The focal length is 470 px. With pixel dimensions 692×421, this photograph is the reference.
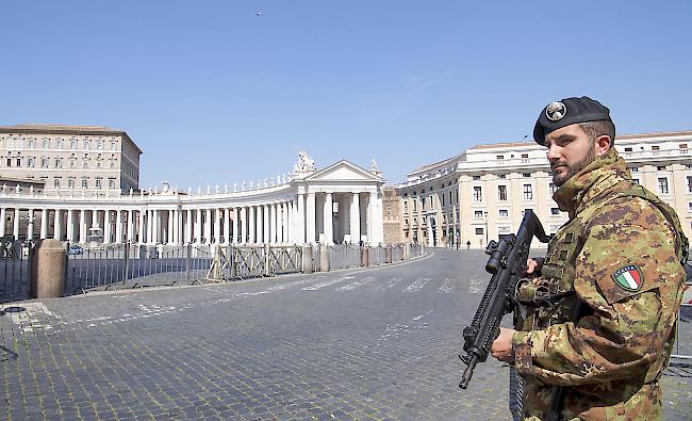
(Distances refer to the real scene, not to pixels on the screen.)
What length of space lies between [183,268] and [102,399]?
23.0m

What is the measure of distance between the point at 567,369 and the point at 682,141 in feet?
267

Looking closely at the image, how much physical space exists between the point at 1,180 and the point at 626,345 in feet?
308

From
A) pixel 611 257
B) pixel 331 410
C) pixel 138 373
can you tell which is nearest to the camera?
pixel 611 257

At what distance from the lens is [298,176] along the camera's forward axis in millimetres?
65125

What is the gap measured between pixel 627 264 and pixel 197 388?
4.89 metres

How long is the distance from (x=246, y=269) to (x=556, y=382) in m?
20.2

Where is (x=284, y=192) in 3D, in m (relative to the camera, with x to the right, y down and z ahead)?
(-8.99, -2.66, 68.69)

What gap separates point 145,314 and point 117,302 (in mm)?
2701

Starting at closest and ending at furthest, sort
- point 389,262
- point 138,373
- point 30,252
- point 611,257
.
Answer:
point 611,257
point 138,373
point 30,252
point 389,262

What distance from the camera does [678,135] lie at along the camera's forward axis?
67.1 meters

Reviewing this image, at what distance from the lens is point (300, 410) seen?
4609 mm

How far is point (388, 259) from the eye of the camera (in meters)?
32.8

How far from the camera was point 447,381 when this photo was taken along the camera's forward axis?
5555mm

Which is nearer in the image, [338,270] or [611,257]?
[611,257]

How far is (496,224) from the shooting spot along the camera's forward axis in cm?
6681

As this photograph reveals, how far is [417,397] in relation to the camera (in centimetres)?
500

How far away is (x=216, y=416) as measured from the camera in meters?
4.47

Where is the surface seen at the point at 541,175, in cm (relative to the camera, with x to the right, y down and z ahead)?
(2728, -491, 6531)

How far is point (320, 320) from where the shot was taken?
967cm

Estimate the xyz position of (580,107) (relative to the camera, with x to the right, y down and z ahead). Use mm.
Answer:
(998, -439, 1988)

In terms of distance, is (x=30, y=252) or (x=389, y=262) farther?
(x=389, y=262)

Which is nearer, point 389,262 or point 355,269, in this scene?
point 355,269
